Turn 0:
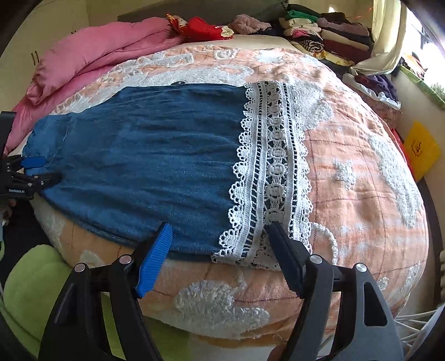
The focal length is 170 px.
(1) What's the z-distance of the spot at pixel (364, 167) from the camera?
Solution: Approximately 142 mm.
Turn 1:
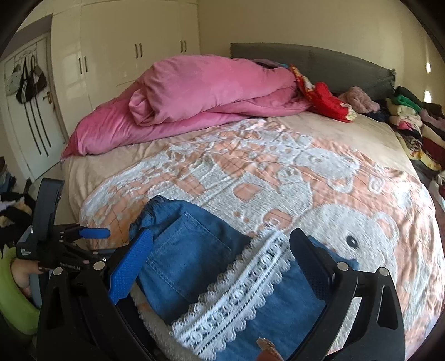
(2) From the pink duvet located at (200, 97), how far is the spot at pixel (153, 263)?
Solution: Looks like 481 mm.
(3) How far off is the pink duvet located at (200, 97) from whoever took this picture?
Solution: Roughly 495 mm.
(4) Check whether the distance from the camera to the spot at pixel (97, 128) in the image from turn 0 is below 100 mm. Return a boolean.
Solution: false
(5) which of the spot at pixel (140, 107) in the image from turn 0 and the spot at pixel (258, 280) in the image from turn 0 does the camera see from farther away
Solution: The spot at pixel (140, 107) in the image from turn 0 is more distant.
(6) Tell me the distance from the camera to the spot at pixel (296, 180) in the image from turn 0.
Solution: Maybe 130 mm.
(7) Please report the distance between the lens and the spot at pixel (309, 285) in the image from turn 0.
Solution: Its depth is about 57 mm.
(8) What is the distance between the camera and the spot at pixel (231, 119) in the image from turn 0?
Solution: 173 mm, roughly.
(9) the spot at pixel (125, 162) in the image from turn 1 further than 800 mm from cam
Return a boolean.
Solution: false
